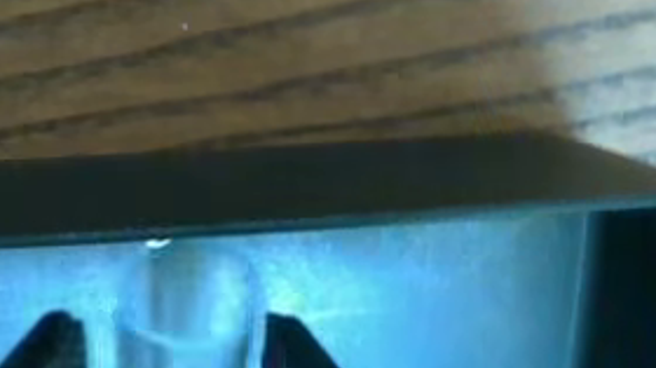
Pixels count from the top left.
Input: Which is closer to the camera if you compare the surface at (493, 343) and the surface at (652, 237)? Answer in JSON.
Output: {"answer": "surface at (652, 237)"}
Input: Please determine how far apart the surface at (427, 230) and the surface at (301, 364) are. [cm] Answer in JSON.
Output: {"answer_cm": 5.7}
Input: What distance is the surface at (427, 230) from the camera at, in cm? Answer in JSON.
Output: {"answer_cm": 14.0}
